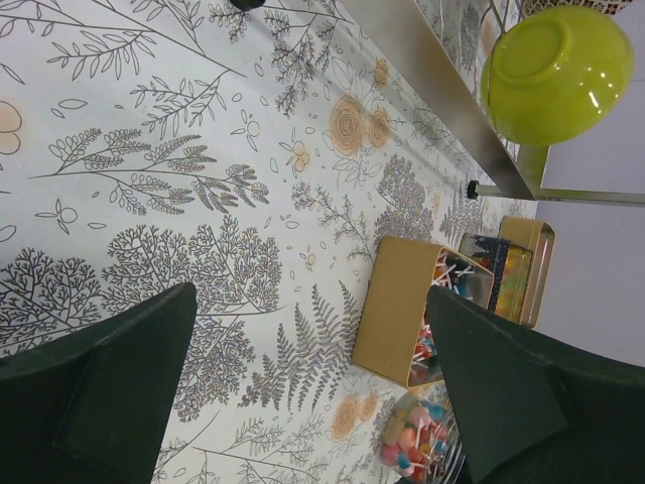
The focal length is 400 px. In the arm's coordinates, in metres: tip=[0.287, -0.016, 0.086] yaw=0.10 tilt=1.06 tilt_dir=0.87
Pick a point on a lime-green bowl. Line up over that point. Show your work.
Lime-green bowl: at (560, 73)
Where the gripper would land: (197, 262)
Gap right in the image ≈ 0.239 m
Gap up in the image ≈ 0.112 m
Image right, in the arm's axes = (cos(yaw), sin(yaw)) = (cos(0.10), sin(0.10)) = (0.995, 0.100)
Image up, in the arm's axes = (-sin(yaw), cos(yaw)) = (-0.100, 0.995)
Move = gap right × image right + gap up × image up = 0.239 × (0.995, 0.100) + 0.112 × (-0.100, 0.995) = (0.227, 0.135) m
New position = tip + move = (0.287, -0.016) + (0.227, 0.135) = (0.514, 0.119) m
Length of the move = √(0.227² + 0.135²) = 0.264 m
Lined up already (within 0.02 m)? 0.264 ≥ 0.02, so no
